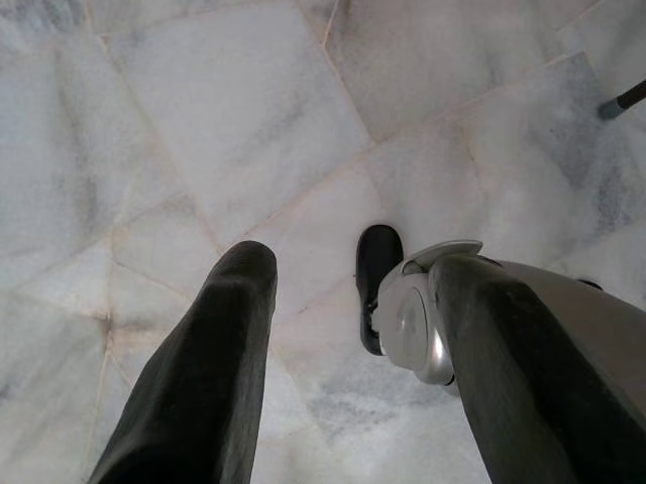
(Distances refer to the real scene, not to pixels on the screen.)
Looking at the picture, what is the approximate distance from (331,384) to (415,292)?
377mm

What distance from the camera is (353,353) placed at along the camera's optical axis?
63.0cm

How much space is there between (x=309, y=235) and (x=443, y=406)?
1.100 ft

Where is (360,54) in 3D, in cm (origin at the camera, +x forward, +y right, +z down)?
(61.7, 5.2, -27.9)

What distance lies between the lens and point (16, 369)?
2.155 feet

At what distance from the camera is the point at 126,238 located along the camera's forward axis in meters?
0.639

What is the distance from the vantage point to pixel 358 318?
2.061ft

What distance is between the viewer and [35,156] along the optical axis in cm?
64.1

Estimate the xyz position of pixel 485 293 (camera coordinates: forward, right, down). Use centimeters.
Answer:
(7.7, 3.0, 1.0)

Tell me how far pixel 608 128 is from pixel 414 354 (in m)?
0.556

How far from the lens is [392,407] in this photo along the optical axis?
63.0 centimetres

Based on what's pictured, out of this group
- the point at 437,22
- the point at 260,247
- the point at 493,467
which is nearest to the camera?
the point at 493,467

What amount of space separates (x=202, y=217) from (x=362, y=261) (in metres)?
0.255

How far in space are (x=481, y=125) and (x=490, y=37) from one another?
0.432 ft

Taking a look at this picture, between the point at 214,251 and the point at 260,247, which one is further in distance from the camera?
the point at 214,251

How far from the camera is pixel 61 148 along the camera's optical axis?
63.8cm

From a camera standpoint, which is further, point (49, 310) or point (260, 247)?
point (49, 310)

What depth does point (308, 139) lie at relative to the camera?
62.3cm

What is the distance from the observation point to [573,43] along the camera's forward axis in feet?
2.004

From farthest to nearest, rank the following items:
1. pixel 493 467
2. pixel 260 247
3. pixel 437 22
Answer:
pixel 437 22 > pixel 260 247 > pixel 493 467

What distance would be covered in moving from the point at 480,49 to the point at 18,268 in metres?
0.798

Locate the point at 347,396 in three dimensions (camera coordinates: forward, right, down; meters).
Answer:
(0.633, 0.033, 0.243)

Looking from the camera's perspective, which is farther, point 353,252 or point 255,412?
point 353,252
